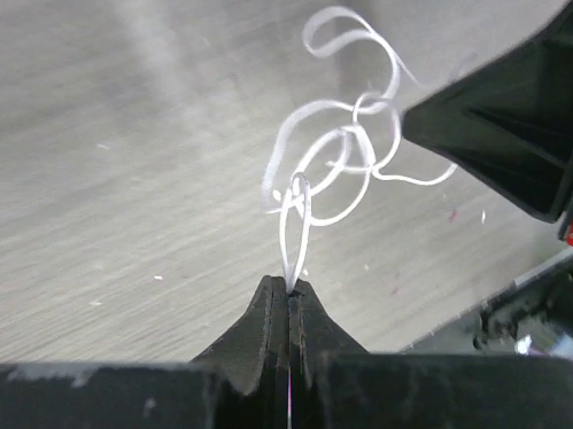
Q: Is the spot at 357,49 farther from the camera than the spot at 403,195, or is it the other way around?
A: spot at 403,195
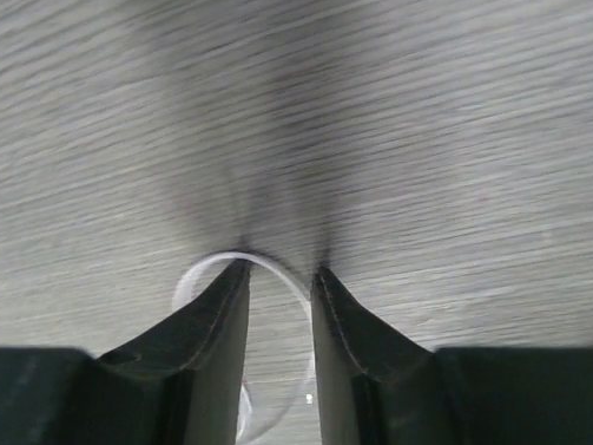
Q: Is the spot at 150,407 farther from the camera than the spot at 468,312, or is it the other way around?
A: spot at 468,312
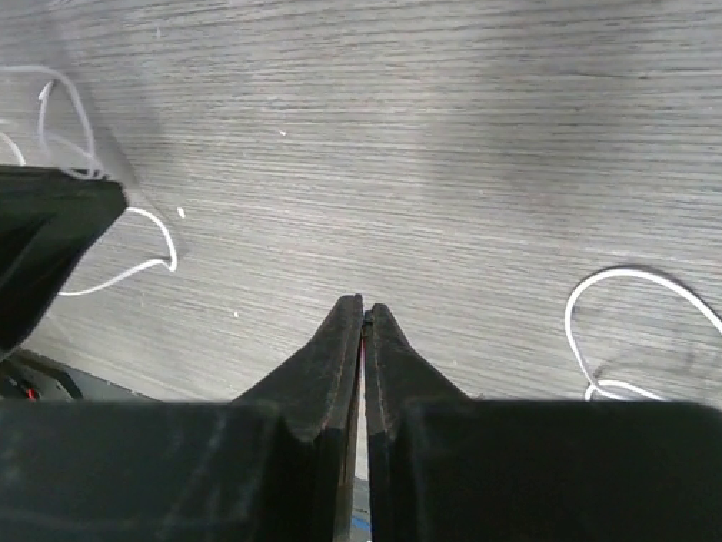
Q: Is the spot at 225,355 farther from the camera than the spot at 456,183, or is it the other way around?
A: spot at 225,355
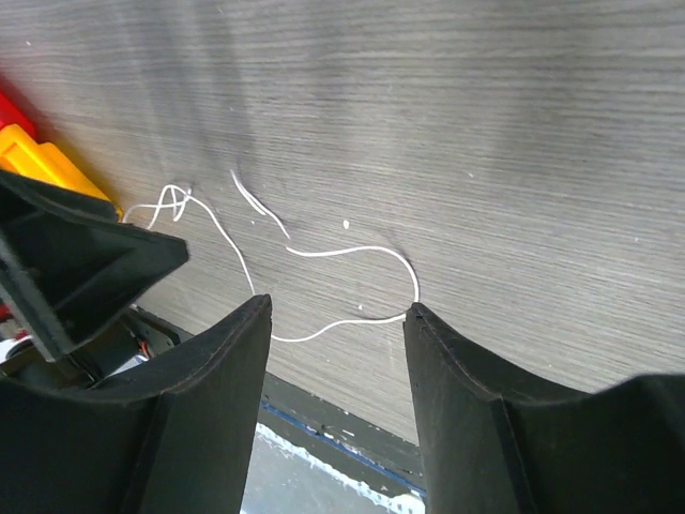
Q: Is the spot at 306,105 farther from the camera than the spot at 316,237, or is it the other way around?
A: spot at 316,237
